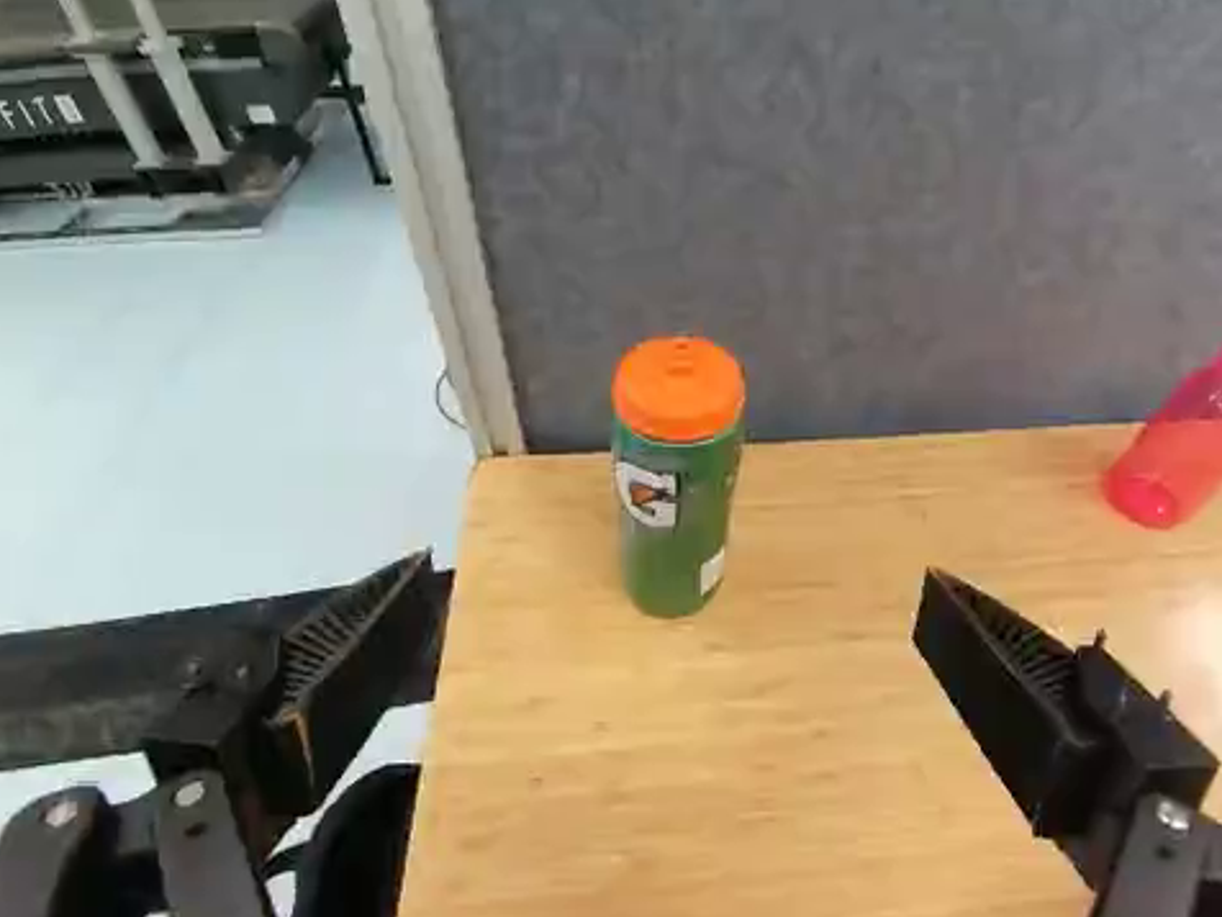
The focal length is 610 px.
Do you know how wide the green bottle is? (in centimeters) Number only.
6.8
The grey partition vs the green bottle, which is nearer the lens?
green bottle
